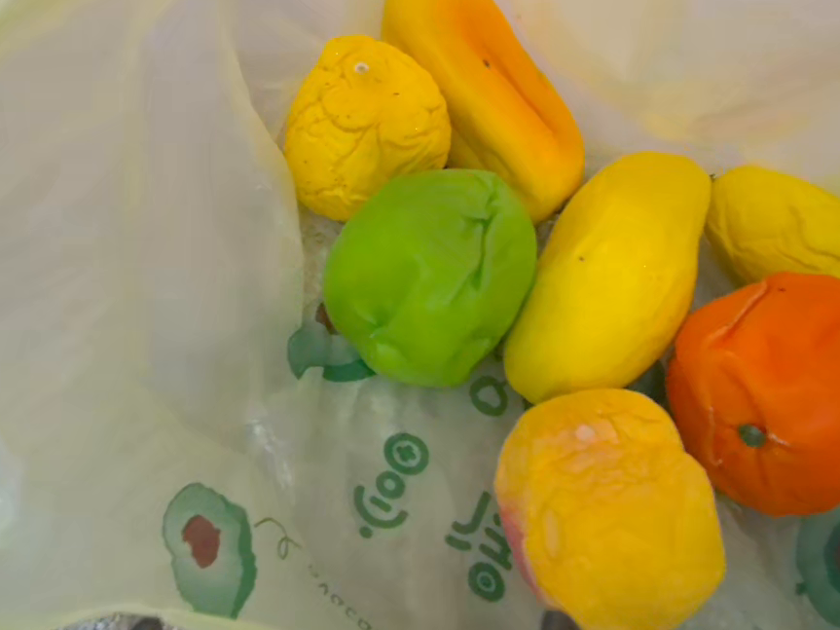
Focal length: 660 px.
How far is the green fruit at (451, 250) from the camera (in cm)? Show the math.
Physical span ≈ 7.5 cm
Endpoints: (360, 354), (507, 188)
Span in the image = √((507 - 360)² + (354 - 188)²) = 222 px
Depth = focal length · physical span / span in the image = 660 · 7.5 / 222 = 22.3 cm
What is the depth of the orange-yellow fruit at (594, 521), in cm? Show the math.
Physical span ≈ 5.5 cm
Endpoints: (518, 557), (704, 471)
Span in the image = √((704 - 518)² + (557 - 471)²) = 205 px
Depth = focal length · physical span / span in the image = 660 · 5.5 / 205 = 17.7 cm
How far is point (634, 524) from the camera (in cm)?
17.3
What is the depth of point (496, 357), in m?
0.258
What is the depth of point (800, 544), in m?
0.230
